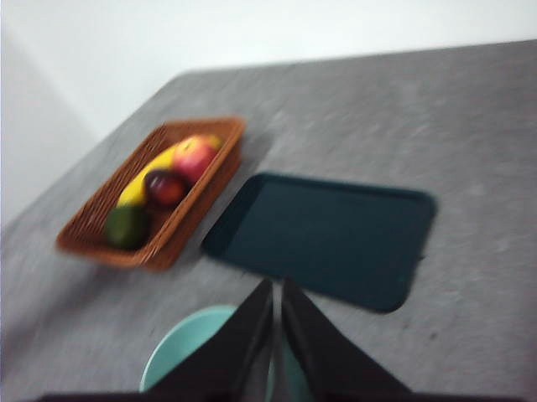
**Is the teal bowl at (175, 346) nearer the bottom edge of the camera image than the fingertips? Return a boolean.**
True.

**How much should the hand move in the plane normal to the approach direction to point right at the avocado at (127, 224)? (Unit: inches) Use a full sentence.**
To line the gripper up with the avocado at (127, 224) in its own frame, it should move 7.9 in left and 5.7 in down.

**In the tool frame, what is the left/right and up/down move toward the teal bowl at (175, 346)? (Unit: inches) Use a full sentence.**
The alignment correction needed for the teal bowl at (175, 346) in the gripper frame is 3.7 in left and 7.4 in down.

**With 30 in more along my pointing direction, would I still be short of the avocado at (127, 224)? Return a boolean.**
False

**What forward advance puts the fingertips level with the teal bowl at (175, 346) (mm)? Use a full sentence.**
The teal bowl at (175, 346) lies ahead of the gripper tips, along the gripper axis, by 180 mm.

